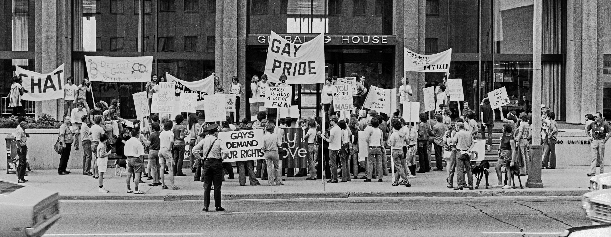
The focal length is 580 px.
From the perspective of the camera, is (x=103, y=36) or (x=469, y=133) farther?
(x=103, y=36)

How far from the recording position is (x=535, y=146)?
14938 mm

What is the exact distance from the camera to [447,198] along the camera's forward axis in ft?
45.6

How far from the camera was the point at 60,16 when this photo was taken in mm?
23156

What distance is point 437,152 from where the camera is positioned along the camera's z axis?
18.0 meters

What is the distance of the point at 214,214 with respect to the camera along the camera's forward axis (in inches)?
455

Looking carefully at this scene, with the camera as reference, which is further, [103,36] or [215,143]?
[103,36]

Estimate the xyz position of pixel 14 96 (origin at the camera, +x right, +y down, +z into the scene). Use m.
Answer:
(-10.55, -0.81, 20.84)

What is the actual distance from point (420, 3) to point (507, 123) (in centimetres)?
906

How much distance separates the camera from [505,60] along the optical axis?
78.7 ft

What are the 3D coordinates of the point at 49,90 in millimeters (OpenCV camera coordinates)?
(-8931, -994, 20062)

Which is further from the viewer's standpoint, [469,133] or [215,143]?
[469,133]

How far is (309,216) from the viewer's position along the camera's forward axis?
11398 mm

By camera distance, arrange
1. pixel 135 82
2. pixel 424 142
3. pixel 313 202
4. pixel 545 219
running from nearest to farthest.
1. pixel 545 219
2. pixel 313 202
3. pixel 424 142
4. pixel 135 82

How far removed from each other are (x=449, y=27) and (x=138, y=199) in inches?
605

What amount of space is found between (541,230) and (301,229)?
4.12 m

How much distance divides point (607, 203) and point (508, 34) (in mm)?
17447

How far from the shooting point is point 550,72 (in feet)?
80.4

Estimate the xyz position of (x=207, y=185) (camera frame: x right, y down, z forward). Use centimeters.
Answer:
(-200, 137, 1173)

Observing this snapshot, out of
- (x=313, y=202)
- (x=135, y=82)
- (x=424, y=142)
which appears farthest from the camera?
(x=135, y=82)

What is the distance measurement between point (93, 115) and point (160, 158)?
4593 millimetres

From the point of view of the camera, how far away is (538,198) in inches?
549

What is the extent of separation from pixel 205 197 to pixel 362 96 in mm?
12651
